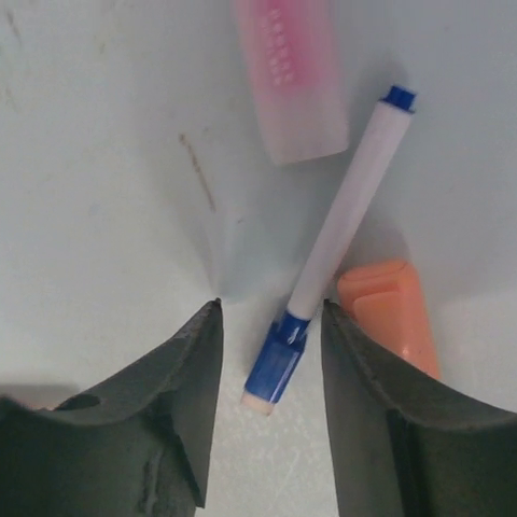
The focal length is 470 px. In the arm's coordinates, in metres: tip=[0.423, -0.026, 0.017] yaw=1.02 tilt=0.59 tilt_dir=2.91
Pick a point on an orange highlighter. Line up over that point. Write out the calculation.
Orange highlighter: at (381, 298)
Spot straight below the gripper: (274, 304)
Offset right in the picture ≈ 0.033 m
Offset up in the picture ≈ 0.012 m
Picture right, in the arm's axes = (cos(yaw), sin(yaw)) = (cos(1.02), sin(1.02)) = (0.523, 0.852)
Picture up, in the arm's axes = (-sin(yaw), cos(yaw)) = (-0.852, 0.523)
Move = offset right × picture right + offset up × picture up = 0.033 × (0.523, 0.852) + 0.012 × (-0.852, 0.523) = (0.007, 0.034) m
Goal = tip + move = (0.423, -0.026) + (0.007, 0.034) = (0.430, 0.008) m
Length of the move = √(0.007² + 0.034²) = 0.035 m
Lined up before the move (within 0.02 m)? 0.035 ≥ 0.02, so no
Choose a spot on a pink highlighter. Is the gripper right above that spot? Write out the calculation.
Pink highlighter: at (283, 26)
Spot straight below the gripper: (274, 304)
Offset right in the picture ≈ 0.004 m
Offset up in the picture ≈ 0.082 m
Picture right, in the arm's axes = (cos(yaw), sin(yaw)) = (cos(1.02), sin(1.02)) = (0.523, 0.852)
Picture up, in the arm's axes = (-sin(yaw), cos(yaw)) = (-0.852, 0.523)
Move = offset right × picture right + offset up × picture up = 0.004 × (0.523, 0.852) + 0.082 × (-0.852, 0.523) = (-0.068, 0.046) m
Goal = tip + move = (0.423, -0.026) + (-0.068, 0.046) = (0.355, 0.020) m
Length of the move = √((-0.068)² + 0.046²) = 0.082 m
Lined up (within 0.02 m)? 0.082 ≥ 0.02, so no
